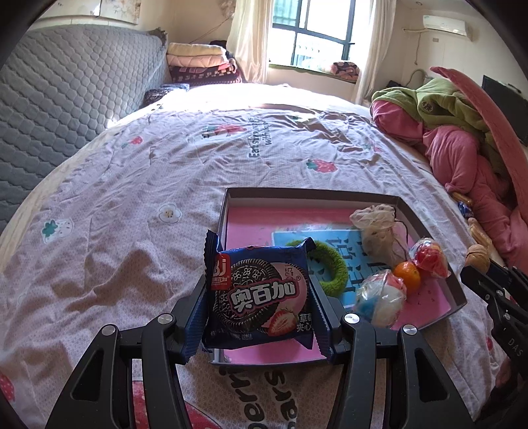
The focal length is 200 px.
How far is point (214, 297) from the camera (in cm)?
9.8
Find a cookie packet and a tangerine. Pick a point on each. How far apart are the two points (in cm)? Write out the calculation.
Cookie packet: pixel (257, 289), depth: about 9.9 cm
Tangerine: pixel (406, 270), depth: about 18.3 cm
Gap across the image: about 16.6 cm
Depth gap = 18.3 - 9.9 = 8.4 cm
Distance = sqrt(gap across the image^2 + depth gap^2) = sqrt(16.6^2 + 8.4^2) = 18.6 cm
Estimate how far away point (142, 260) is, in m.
0.20
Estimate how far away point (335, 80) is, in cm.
216.3
